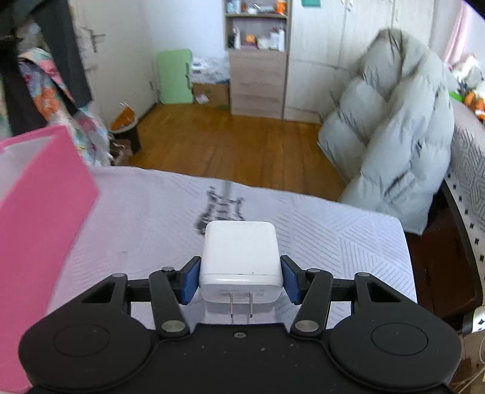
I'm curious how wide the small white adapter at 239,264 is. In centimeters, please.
about 4.4 centimeters
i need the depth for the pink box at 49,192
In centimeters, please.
about 16.5 centimeters
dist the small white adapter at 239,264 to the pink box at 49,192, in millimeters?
about 199 millimeters
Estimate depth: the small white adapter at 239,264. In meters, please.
about 0.121 meters
